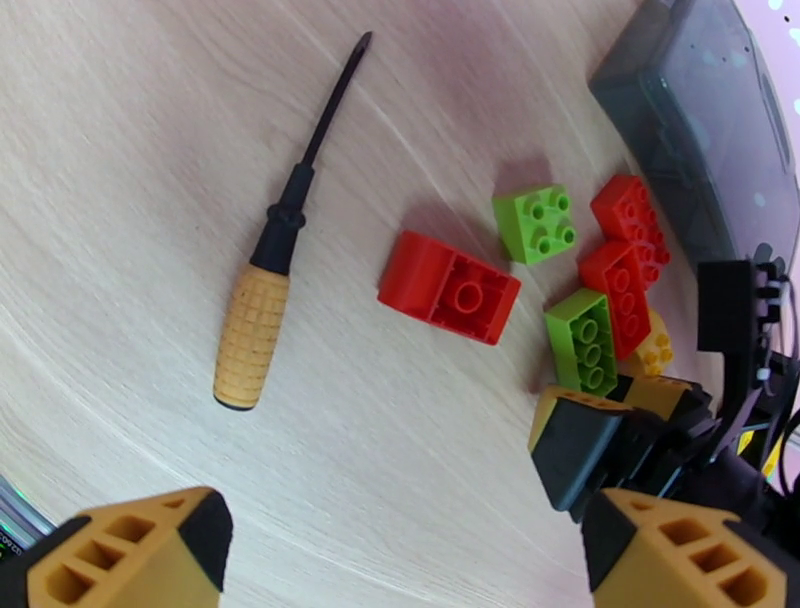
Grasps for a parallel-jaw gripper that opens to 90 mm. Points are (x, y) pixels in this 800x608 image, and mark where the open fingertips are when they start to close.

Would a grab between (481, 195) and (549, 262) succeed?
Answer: Yes

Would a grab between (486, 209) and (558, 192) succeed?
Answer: Yes

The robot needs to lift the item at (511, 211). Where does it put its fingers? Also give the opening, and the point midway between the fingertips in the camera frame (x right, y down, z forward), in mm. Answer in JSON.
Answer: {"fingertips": [[513, 167], [546, 263]], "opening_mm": 52, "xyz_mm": [63, -47, 195]}

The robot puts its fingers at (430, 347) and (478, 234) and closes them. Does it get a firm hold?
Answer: Yes

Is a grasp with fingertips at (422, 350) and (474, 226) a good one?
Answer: Yes

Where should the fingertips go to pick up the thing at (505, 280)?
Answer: [[423, 343], [469, 231]]

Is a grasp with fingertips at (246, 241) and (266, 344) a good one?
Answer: No

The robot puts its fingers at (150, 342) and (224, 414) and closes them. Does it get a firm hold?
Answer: No

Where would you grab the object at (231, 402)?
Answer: [[244, 195], [330, 225]]

